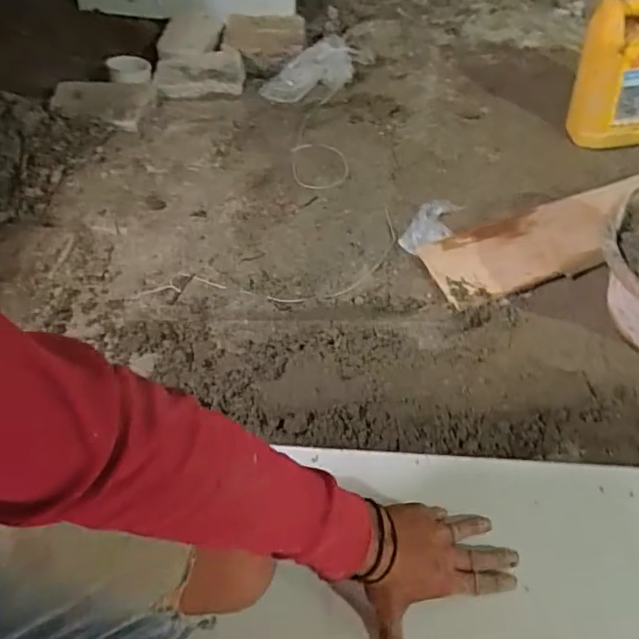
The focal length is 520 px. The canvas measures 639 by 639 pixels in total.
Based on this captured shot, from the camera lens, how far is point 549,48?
48.53 inches

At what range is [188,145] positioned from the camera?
40.36 inches

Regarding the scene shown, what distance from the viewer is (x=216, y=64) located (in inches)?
47.23

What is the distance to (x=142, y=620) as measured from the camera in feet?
1.462

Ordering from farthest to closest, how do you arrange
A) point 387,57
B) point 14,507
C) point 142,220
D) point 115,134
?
point 387,57 > point 115,134 > point 142,220 > point 14,507

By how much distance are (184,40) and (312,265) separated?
80.1 centimetres

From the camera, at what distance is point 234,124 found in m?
1.088

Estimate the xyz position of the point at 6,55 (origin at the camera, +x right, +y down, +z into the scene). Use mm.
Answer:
(-755, -648, 1340)

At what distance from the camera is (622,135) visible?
0.973m

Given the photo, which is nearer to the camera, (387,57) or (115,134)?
(115,134)

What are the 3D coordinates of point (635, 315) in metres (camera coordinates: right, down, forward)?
(0.424, -0.005, 0.653)

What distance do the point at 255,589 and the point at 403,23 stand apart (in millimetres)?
1393

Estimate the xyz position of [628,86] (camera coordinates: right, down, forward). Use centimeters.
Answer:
(58.0, -43.8, 88.2)

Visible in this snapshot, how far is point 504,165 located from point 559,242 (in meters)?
0.227

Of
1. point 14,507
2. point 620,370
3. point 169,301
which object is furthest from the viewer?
point 169,301

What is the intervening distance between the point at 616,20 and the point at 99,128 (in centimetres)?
97.9

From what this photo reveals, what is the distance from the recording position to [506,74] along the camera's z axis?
118.7cm

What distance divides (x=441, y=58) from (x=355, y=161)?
18.78 inches

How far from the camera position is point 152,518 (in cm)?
32.9

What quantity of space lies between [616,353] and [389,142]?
60.1 cm

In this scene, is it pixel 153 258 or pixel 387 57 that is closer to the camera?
pixel 153 258

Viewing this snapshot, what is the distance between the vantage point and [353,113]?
43.52 inches
